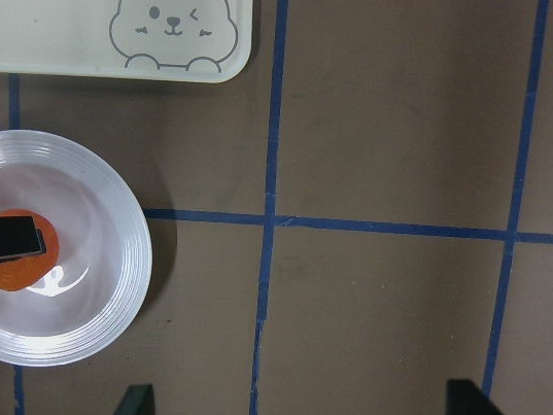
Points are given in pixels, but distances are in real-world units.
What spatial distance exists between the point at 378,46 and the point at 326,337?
0.29 metres

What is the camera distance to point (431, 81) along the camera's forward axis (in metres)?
0.45

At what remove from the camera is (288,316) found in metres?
0.48

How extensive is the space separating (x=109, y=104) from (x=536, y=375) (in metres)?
0.51

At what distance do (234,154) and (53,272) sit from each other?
0.696 feet

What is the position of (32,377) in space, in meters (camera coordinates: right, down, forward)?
(-0.253, 0.176, 0.483)

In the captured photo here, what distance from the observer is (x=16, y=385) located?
0.48 meters

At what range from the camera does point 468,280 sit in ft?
1.58

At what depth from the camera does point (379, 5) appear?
0.44 meters

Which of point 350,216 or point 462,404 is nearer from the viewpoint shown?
point 462,404

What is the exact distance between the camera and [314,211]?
1.527 ft

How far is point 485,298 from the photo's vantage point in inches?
19.04

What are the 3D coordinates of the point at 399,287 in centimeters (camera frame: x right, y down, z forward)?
(12.3, 8.1, 48.0)

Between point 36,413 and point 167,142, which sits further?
point 36,413

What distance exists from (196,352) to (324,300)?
142 mm

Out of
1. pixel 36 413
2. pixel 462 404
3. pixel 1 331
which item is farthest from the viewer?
pixel 36 413

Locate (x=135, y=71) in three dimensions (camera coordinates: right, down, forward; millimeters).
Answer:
(-130, -125, 438)

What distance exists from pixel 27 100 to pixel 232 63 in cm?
19.5

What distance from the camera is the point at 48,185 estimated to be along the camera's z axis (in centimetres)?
43.9

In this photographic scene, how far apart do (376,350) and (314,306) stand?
0.263ft

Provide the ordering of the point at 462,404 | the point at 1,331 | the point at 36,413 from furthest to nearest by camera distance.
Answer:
1. the point at 36,413
2. the point at 1,331
3. the point at 462,404

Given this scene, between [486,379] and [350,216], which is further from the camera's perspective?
[486,379]

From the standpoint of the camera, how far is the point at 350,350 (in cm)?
48.8
